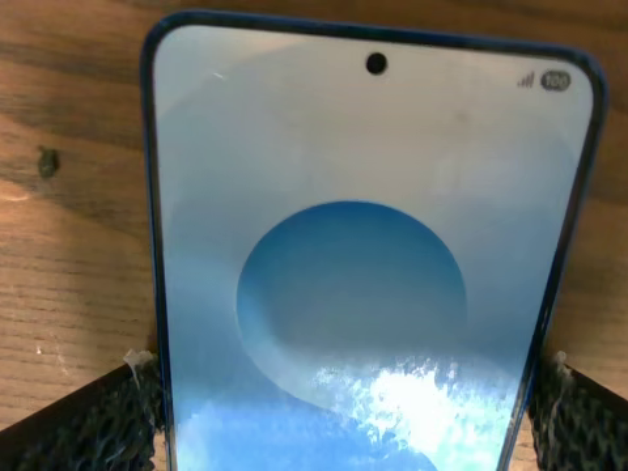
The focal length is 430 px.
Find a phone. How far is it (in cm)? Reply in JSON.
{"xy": [369, 152], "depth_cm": 7.4}
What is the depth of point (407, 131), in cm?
7.3
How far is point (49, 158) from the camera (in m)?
0.080
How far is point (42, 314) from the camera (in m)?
0.091
